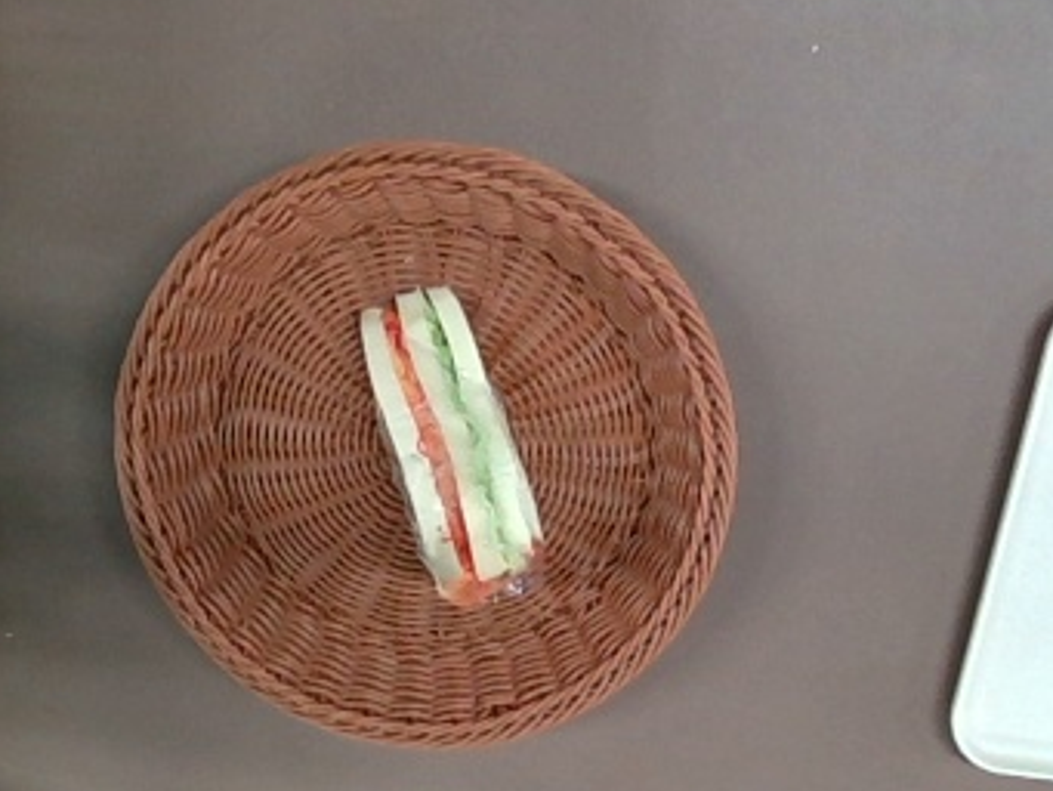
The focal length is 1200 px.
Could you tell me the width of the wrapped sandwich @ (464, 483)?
5.0 cm
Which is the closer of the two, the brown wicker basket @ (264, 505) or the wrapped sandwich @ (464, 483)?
the wrapped sandwich
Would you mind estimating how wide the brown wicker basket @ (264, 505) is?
29.0 cm
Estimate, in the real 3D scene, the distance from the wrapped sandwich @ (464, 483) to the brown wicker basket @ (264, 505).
15.1 cm
